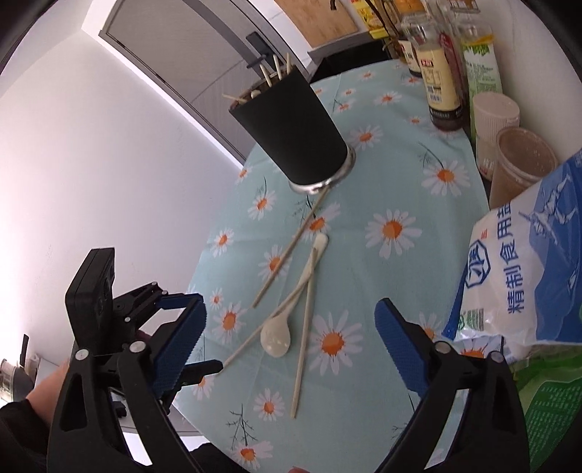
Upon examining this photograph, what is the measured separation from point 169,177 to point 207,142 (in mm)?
450

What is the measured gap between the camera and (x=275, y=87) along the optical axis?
20.5 centimetres

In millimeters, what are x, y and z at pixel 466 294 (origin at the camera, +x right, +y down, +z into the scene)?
(143, 43, 135)

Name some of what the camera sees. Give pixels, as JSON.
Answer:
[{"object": "salt bag", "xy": [524, 262]}]

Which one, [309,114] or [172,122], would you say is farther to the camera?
[172,122]

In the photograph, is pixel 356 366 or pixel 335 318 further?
pixel 335 318

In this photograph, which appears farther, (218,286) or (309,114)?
(218,286)

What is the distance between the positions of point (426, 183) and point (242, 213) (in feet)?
1.03

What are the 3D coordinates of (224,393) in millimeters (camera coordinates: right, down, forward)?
(-84, 199, 234)

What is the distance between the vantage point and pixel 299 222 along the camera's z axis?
311 mm

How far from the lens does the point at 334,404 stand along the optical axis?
0.17 meters

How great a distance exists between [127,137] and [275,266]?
1.49 metres

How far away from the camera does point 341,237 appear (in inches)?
10.21

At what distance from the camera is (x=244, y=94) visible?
273 mm

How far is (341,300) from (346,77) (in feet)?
2.00

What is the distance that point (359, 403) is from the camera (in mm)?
154

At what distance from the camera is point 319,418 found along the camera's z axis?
0.16 metres

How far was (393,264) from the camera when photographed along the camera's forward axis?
205mm
